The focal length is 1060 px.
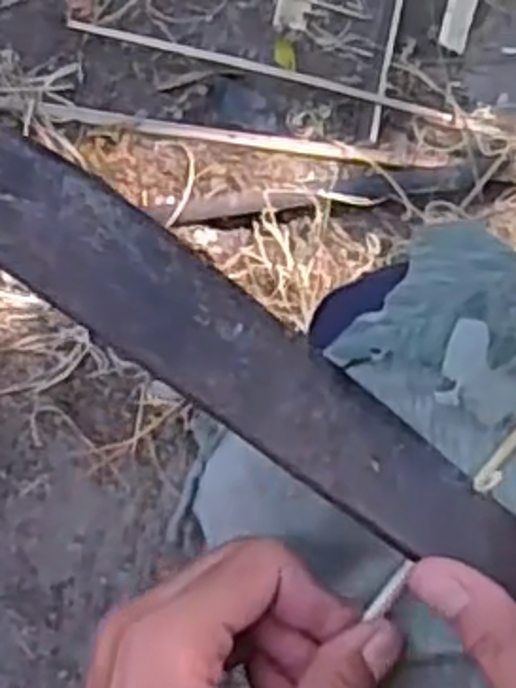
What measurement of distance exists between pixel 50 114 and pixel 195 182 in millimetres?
150

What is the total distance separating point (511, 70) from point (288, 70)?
20.5 centimetres

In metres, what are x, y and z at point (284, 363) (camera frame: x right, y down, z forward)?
(0.009, 0.006, 0.359)

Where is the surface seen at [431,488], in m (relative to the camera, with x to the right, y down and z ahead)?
(0.057, 0.046, 0.361)

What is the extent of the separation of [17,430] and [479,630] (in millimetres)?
607

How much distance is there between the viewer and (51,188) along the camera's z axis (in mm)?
355

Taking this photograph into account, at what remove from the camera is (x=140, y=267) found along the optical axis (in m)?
0.357

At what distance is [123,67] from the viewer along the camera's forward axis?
959mm

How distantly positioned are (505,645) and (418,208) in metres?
0.611

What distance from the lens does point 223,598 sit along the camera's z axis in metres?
0.341

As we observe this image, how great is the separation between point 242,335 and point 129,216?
5.7cm

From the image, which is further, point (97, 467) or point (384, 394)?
point (97, 467)

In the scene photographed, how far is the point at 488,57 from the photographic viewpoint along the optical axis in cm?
95.6

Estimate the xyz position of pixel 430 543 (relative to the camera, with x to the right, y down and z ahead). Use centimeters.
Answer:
(5.4, 6.1, 35.0)

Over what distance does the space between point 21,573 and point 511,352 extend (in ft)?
1.989

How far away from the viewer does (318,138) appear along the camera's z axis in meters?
0.936

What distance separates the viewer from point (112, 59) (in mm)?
959

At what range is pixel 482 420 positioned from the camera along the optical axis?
360 mm

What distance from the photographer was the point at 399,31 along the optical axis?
0.960 m
